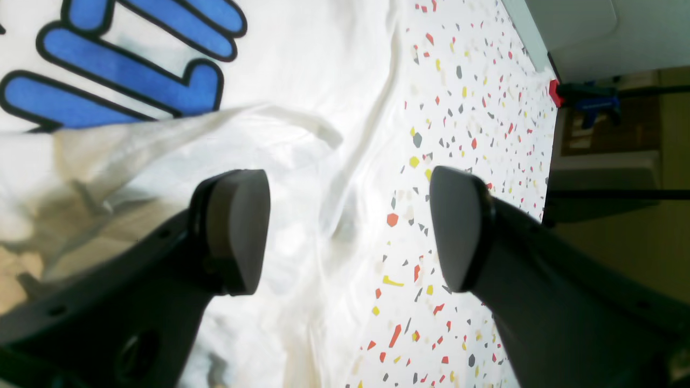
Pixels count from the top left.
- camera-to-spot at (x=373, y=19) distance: 0.237 meters
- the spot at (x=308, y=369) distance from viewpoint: 0.201 meters
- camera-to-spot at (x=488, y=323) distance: 0.376 meters
